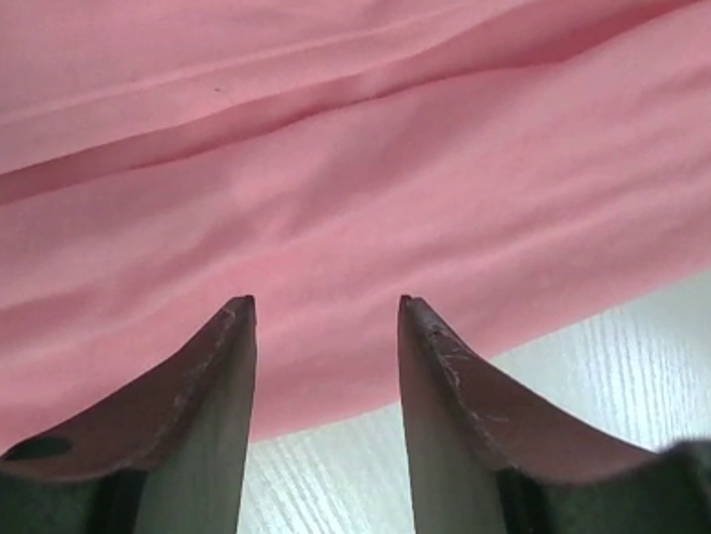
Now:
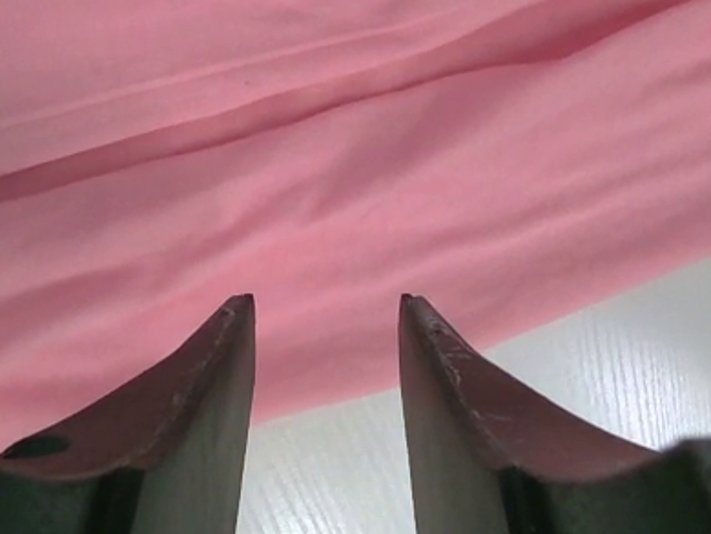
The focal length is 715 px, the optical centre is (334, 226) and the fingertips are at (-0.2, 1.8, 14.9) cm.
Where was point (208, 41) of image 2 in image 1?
[176, 43]
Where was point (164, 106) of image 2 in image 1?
[128, 115]
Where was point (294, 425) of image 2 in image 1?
[287, 444]
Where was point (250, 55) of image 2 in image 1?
[222, 59]
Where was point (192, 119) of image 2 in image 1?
[161, 128]
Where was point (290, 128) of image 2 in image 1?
[262, 139]
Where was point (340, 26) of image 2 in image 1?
[320, 27]
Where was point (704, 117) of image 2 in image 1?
[705, 125]
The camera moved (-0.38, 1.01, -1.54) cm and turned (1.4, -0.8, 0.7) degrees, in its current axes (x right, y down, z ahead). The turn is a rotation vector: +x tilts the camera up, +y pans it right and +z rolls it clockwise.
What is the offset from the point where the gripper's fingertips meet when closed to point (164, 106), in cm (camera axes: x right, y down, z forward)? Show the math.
Same point in image 1: (128, 115)
Lens distortion: small
With the camera's turn undone = (128, 115) rotated by (-1.4, 0.8, -0.7) degrees = (138, 136)
Shift in y = 136 - 106 = 30 px
Pixels from centre = 136 - 226 = -90 px
Depth = (focal length × move down - pixels from centre × move ahead) / shift = (715 × 1.01 - (-90) × (-1.54)) / 30 = (722.15 - 138.6) / 30 = 583.55 / 30 = 19.5 cm
Right of the camera = (x - centre x) × depth / focal length = (164 - 334) × 19.5 / 715 = -4.6 cm
Down from the camera = (y - centre y) × depth / focal length = (106 - 226) × 19.5 / 715 = -3.3 cm
Offset = (right, down, depth) - fingertips = (-4.6, -3.3, 19.5) - (-0.2, 1.8, 14.9) = (-4.4, -5.1, 4.6) cm
Would the fingertips close on that exact spot? no
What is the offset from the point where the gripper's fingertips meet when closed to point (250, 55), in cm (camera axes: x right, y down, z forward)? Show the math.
Same point in image 1: (222, 59)
Lens distortion: small
With the camera's turn undone = (222, 59) rotated by (-1.4, 0.8, -0.7) degrees = (231, 79)
Shift in y = 79 - 55 = 24 px
Pixels from centre = 79 - 226 = -147 px
Depth = (focal length × move down - pixels from centre × move ahead) / shift = (715 × 1.01 - (-147) × (-1.54)) / 24 = (722.15 - 226.38) / 24 = 495.77 / 24 = 20.7 cm
Right of the camera = (x - centre x) × depth / focal length = (250 - 334) × 20.7 / 715 = -2.4 cm
Down from the camera = (y - centre y) × depth / focal length = (55 - 226) × 20.7 / 715 = -5.0 cm
Offset = (right, down, depth) - fingertips = (-2.4, -5.0, 20.7) - (-0.2, 1.8, 14.9) = (-2.2, -6.8, 5.8) cm
Would the fingertips close on that exact spot? no
